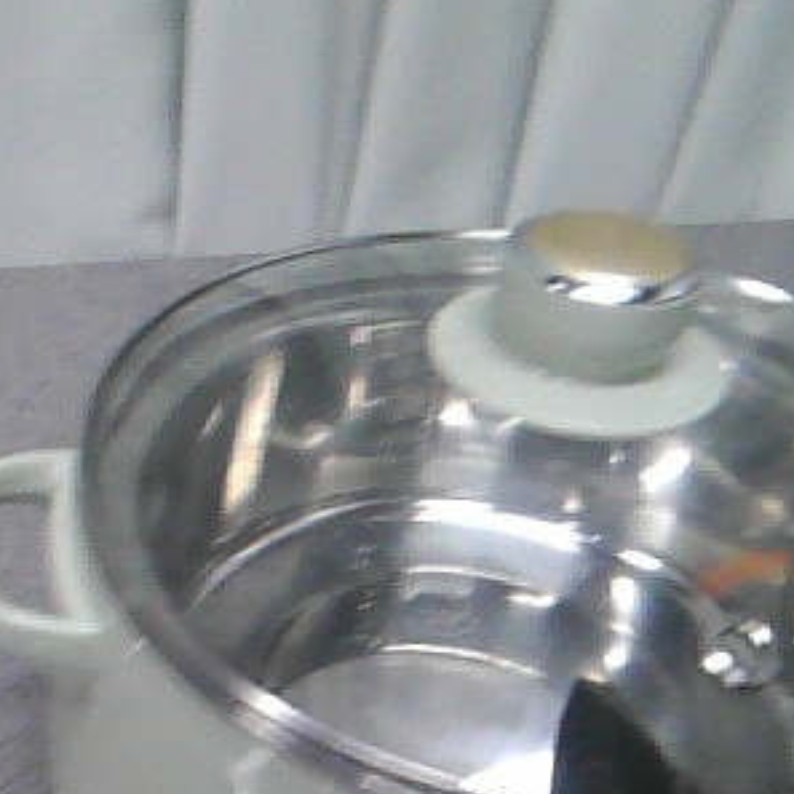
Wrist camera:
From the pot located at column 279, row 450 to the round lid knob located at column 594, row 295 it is fourteen centimetres.
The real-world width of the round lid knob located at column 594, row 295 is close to four centimetres.
